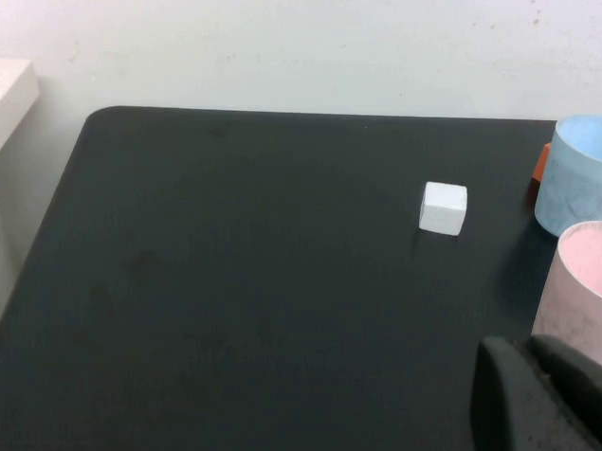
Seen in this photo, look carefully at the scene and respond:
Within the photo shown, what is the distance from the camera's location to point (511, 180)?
21.95 inches

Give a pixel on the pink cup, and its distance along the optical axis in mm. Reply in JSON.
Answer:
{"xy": [577, 294], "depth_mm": 312}

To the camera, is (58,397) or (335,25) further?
(335,25)

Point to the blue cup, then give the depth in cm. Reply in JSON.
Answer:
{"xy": [573, 173], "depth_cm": 46.4}

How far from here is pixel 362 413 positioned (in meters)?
0.347

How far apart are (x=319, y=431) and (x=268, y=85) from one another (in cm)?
40.0

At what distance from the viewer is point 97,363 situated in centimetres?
36.4

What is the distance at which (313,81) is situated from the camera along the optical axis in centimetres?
62.5

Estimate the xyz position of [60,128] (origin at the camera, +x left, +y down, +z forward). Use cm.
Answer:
(26.5, -10.7, 64.2)

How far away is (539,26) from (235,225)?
15.18 inches

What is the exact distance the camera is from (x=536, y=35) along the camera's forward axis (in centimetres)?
60.9

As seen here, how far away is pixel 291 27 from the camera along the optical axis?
588 mm

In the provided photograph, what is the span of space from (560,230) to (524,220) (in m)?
0.031

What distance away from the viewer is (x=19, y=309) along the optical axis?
394 millimetres

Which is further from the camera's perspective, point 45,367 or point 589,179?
point 589,179

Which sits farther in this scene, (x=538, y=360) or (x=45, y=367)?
(x=45, y=367)

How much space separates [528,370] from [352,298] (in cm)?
32.5

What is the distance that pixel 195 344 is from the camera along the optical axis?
14.94 inches

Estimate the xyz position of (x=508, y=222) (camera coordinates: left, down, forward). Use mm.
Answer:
(-181, -3, 506)
